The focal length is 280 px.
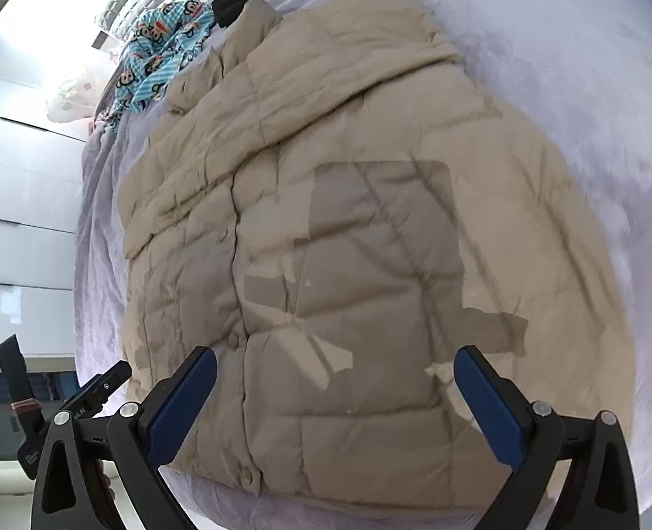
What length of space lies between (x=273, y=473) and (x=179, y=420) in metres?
0.156

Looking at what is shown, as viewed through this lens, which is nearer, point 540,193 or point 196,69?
point 540,193

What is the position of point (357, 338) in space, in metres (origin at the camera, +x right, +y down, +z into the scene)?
(0.020, 0.047, 0.174)

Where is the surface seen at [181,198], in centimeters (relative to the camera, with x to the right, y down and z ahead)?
(-18.3, -8.4, 31.9)

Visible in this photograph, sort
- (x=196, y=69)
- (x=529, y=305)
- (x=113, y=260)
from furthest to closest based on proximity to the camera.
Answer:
(x=113, y=260)
(x=196, y=69)
(x=529, y=305)

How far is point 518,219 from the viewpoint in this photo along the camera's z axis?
0.140 m

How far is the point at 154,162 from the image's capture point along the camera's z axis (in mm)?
365

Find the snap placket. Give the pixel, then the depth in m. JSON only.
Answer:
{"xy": [243, 415], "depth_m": 0.205}

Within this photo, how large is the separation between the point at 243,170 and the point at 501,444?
29.7 centimetres

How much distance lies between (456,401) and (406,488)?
0.067 meters

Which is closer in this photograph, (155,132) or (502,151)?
(502,151)

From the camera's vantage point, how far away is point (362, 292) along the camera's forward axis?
0.590 feet

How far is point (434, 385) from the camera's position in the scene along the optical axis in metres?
0.146

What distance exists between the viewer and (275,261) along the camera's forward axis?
221 mm

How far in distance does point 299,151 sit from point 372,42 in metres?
0.132

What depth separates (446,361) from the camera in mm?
146

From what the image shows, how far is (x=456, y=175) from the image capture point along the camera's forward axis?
0.540ft

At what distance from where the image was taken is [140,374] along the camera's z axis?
320 mm
